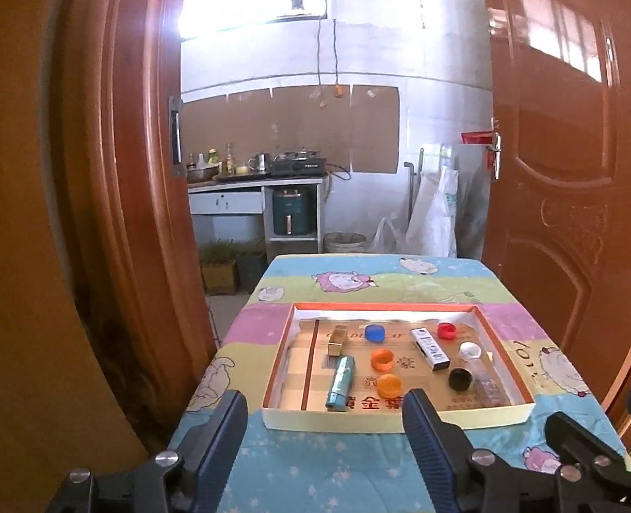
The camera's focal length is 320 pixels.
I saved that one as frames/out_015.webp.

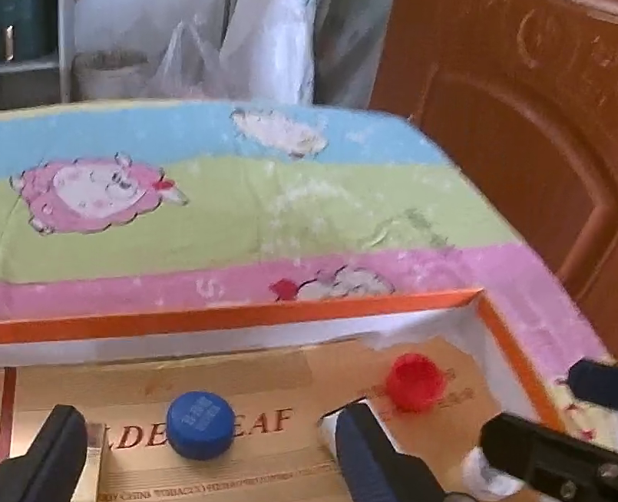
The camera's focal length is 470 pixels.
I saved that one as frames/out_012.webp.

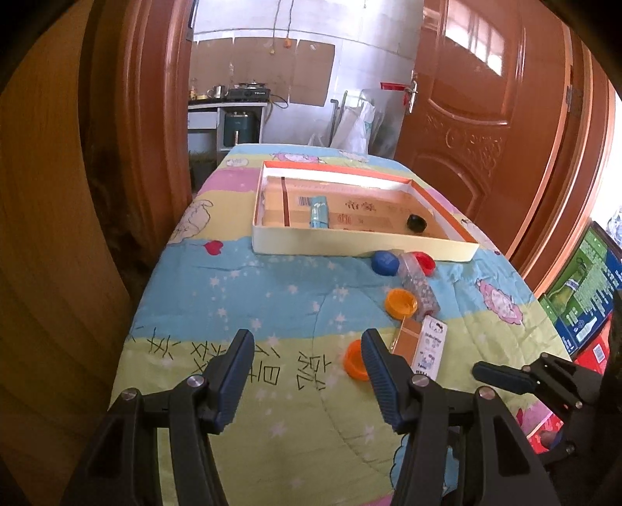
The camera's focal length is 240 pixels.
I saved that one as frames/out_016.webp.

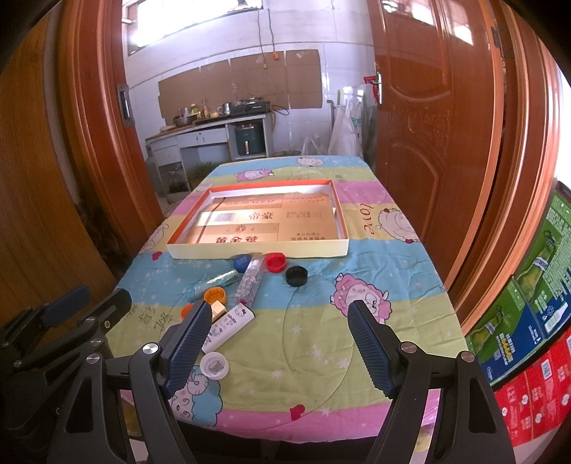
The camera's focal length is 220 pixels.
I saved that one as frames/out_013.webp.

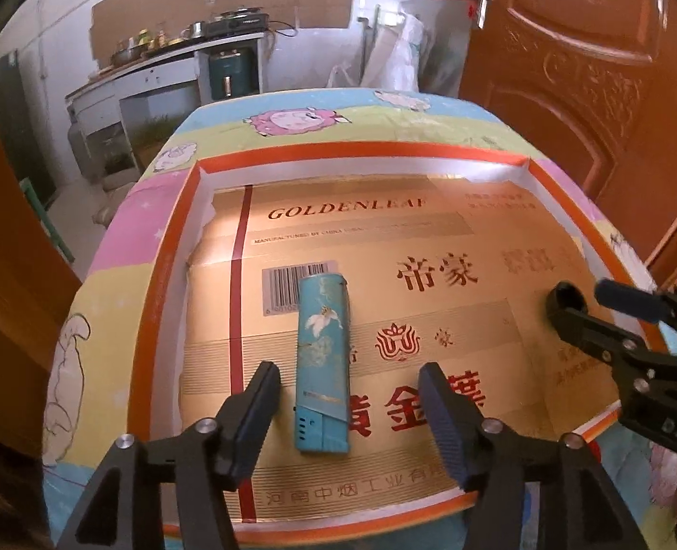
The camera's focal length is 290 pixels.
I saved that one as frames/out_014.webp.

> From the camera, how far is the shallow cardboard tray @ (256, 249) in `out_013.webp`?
33.0 cm
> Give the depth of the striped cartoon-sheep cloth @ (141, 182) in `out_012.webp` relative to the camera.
33.9 cm
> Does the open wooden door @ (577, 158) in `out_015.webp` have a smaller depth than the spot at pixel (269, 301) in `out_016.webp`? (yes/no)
No
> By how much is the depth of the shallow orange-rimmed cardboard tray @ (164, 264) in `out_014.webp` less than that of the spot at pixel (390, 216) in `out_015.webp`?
210.2 cm
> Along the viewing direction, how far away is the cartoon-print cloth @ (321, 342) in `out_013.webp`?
22.2 cm
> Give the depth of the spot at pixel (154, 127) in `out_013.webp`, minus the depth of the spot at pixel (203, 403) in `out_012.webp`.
187.0 cm
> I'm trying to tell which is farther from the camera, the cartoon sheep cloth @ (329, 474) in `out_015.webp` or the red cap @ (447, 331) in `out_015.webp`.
The red cap
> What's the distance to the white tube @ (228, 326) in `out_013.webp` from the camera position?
23.7 cm
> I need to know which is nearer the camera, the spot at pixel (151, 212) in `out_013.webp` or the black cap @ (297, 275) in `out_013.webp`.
The black cap @ (297, 275) in `out_013.webp`
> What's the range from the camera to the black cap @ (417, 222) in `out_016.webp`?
31.9 cm
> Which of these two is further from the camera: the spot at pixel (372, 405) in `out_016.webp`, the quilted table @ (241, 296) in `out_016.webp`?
The quilted table @ (241, 296) in `out_016.webp`
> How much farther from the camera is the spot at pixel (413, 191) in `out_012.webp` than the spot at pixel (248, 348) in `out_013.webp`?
19.8 cm
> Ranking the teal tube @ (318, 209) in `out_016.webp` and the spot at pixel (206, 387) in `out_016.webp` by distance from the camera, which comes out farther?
The teal tube @ (318, 209) in `out_016.webp`
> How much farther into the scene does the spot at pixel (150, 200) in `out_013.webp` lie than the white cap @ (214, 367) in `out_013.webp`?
23.1 cm
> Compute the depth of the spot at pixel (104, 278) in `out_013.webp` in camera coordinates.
30.1 cm
